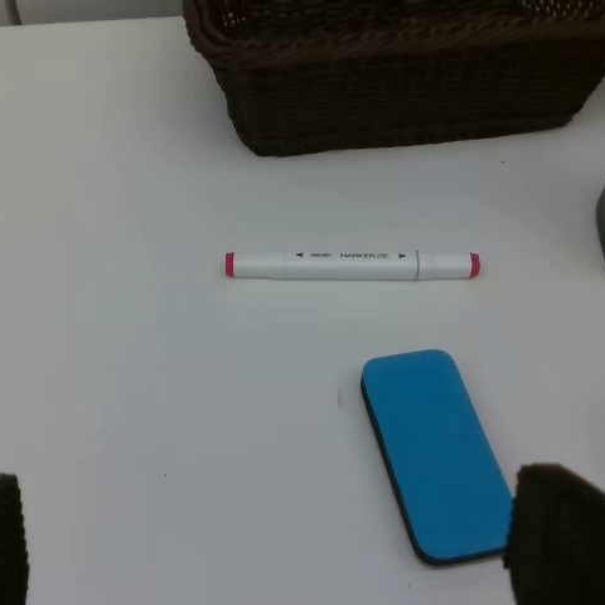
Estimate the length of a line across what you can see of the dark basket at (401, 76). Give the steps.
Physical size ≈ 24.0 cm
Edges: (216, 78), (601, 78)
Size in the image = 601 − 216 = 385 px
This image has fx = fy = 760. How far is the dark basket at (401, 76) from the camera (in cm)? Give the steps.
Depth = focal length × physical size / size in the image = 760 × 24.0 / 385 = 47.4 cm
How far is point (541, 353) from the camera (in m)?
0.421
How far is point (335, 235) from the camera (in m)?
0.481
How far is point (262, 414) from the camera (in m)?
0.402
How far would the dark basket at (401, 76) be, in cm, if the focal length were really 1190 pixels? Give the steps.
Depth = focal length × physical size / size in the image = 1190 × 24.0 / 385 = 74.2 cm
